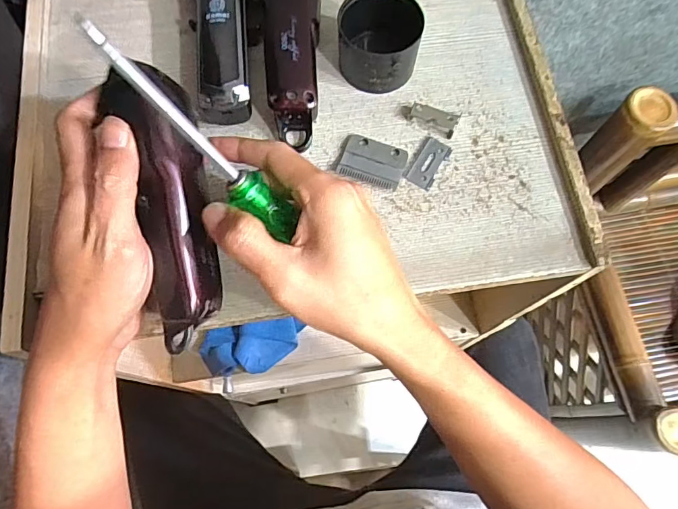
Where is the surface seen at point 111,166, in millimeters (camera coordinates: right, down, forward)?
(-120, -47, 259)

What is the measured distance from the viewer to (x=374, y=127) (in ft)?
1.197

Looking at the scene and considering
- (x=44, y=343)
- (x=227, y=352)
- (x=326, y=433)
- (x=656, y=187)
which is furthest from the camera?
(x=326, y=433)

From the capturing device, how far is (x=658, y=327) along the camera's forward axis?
2.925ft

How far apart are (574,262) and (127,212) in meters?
0.285

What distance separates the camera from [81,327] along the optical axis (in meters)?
0.262

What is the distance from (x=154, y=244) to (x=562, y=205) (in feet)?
0.905

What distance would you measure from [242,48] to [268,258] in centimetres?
17.9

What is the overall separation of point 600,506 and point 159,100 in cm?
36.7

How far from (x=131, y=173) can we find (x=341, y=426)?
3.254ft

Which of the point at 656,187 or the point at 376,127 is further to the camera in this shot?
the point at 656,187

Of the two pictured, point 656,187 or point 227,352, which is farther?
point 656,187

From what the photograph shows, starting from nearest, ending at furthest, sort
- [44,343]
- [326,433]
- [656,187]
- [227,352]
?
[44,343] → [227,352] → [656,187] → [326,433]

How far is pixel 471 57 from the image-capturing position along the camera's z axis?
1.262 ft

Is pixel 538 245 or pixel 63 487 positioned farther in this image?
pixel 538 245

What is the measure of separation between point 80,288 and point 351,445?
975 millimetres

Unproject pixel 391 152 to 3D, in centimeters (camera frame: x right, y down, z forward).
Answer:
(3.9, -7.6, 35.6)

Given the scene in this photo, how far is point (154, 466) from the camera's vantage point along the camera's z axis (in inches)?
23.39

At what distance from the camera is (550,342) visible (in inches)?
39.41

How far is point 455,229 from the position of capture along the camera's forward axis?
34.0cm

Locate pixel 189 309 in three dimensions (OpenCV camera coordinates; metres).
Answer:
(-0.087, 0.032, 0.284)

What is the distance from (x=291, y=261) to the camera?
0.256 metres

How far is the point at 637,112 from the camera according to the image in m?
0.637
